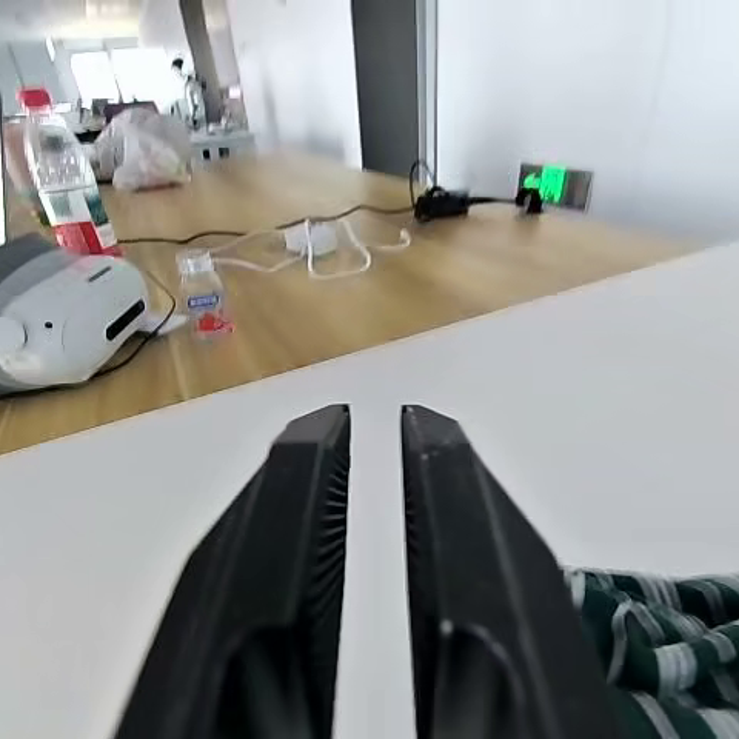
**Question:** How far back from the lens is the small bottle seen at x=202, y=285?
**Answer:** Roughly 0.42m.

